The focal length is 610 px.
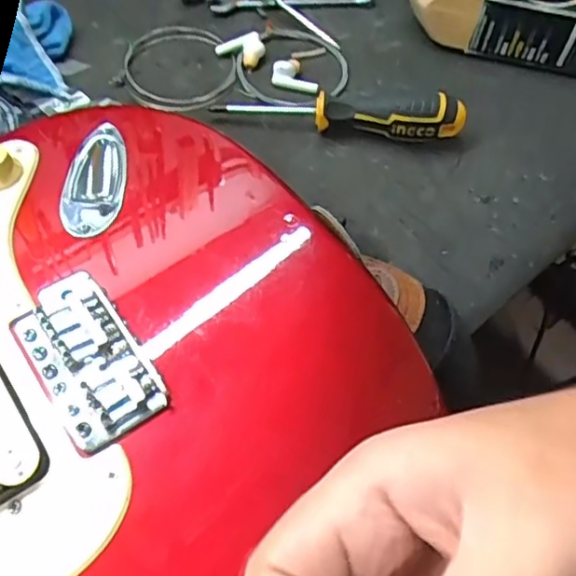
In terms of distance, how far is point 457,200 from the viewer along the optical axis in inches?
15.22

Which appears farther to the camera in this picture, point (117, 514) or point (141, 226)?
point (141, 226)

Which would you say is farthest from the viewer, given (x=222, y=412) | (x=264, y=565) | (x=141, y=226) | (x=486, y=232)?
(x=141, y=226)

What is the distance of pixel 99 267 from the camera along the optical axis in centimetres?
97.9

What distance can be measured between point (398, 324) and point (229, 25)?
12.44 inches

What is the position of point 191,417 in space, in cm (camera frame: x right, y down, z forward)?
(-4.0, 5.4, 25.4)

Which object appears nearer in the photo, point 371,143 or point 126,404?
point 126,404

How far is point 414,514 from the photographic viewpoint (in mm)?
175

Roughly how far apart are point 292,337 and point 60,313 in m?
0.104

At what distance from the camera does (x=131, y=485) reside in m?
0.237

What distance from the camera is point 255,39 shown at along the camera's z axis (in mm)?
451

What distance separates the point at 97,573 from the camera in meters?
0.221

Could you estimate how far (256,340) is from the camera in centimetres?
27.3

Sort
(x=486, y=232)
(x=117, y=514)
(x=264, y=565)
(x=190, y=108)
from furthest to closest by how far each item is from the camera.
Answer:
(x=190, y=108) > (x=486, y=232) > (x=117, y=514) > (x=264, y=565)

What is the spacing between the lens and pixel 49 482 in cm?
23.5

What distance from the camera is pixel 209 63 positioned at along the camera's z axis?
0.456 m

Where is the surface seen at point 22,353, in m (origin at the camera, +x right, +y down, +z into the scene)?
(-0.116, 0.029, 0.264)

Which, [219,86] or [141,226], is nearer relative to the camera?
[219,86]

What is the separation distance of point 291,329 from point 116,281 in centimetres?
78.5

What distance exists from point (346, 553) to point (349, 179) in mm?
262

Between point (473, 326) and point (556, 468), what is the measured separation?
0.589 feet

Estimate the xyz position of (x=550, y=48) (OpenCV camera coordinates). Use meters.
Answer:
(0.194, -0.177, 0.448)

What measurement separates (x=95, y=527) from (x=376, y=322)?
147mm
